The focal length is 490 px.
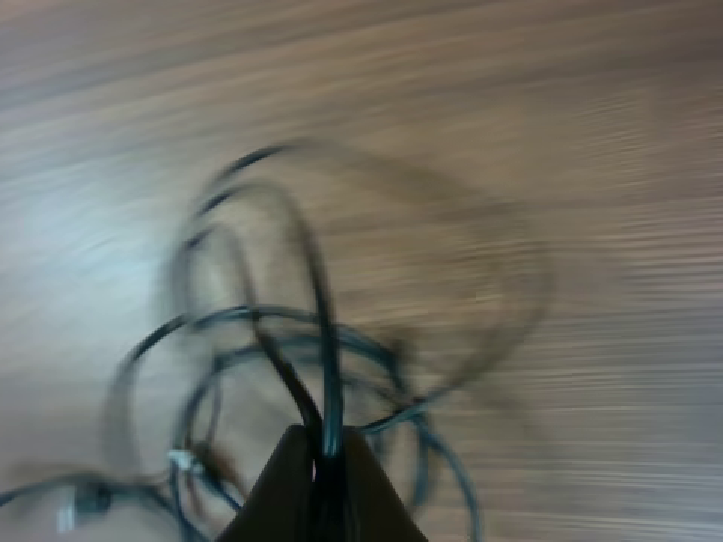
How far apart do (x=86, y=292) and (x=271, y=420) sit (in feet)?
0.41

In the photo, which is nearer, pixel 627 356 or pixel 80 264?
pixel 627 356

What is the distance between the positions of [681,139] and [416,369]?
0.16 metres

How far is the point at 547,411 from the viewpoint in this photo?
229 mm

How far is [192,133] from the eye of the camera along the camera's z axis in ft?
0.83

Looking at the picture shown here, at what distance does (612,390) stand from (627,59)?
14.9 centimetres

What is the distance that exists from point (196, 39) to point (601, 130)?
20.7cm

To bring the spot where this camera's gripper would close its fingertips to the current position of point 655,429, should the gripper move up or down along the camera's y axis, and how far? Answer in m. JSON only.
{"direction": "down", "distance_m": 0.035}

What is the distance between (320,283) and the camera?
9.61 inches

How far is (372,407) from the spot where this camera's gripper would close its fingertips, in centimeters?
14.9

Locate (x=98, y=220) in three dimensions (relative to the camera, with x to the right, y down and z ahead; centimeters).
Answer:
(-14.6, -2.8, 26.1)

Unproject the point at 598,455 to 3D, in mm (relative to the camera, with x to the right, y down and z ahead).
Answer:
(106, 83, 226)

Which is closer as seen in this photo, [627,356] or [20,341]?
[627,356]

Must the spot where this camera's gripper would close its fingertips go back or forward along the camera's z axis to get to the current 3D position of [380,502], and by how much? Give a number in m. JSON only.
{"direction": "back", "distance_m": 0.030}

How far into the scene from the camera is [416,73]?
0.24m

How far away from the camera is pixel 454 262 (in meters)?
0.24

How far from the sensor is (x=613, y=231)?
0.23 m

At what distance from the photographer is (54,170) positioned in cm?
26.5

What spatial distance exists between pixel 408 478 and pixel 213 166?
18.5cm

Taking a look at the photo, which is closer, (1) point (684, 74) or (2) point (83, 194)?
(1) point (684, 74)

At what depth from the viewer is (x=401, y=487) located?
0.781 feet

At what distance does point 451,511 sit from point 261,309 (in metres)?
0.13

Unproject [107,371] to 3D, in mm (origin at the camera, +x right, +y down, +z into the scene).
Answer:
(-140, 55, 259)

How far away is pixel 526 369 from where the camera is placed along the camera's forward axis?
231mm

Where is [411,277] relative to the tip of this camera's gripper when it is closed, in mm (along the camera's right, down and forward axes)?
(31, -31, 144)
